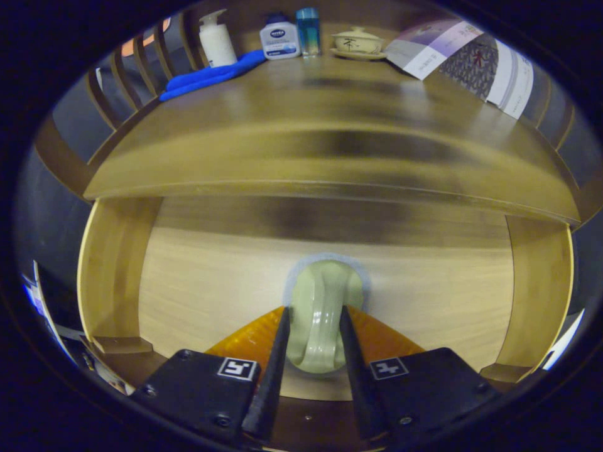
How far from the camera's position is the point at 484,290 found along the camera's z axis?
145mm

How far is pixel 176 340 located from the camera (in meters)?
0.168

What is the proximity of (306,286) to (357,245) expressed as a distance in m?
0.076

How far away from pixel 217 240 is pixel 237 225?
0.029 m

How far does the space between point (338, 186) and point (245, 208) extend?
0.143 metres

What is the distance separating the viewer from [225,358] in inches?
2.47

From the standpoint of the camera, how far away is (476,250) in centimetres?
16.6

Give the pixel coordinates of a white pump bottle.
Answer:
[217,39]

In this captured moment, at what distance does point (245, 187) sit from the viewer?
0.109 meters

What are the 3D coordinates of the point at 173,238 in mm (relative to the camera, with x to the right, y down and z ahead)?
(-160, 15, 220)

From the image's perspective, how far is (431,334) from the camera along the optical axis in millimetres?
142

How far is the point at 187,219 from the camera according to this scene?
227 millimetres

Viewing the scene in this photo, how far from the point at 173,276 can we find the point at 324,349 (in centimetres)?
18.9

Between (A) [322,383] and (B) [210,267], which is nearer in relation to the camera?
(A) [322,383]

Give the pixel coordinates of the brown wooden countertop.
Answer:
[335,157]

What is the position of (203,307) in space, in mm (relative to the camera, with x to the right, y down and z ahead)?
(-104, 96, 182)

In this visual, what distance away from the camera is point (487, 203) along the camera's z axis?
8.5 cm

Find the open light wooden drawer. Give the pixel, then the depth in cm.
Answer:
(209, 282), 19.2 cm

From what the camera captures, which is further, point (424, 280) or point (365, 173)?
point (424, 280)

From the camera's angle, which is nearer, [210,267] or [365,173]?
[365,173]
